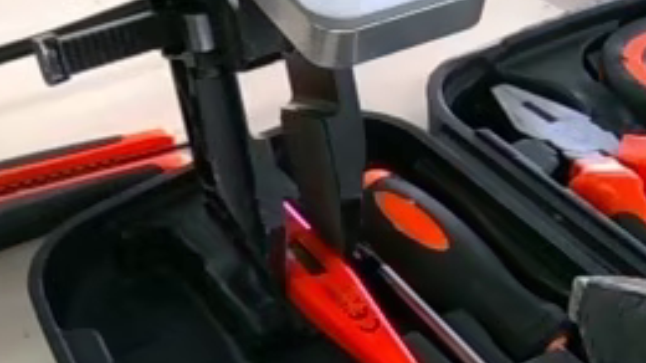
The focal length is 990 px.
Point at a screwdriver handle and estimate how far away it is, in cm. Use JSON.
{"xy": [416, 234], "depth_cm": 27.9}
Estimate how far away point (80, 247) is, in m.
0.29
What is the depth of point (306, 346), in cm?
27.2
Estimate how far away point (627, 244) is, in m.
0.27
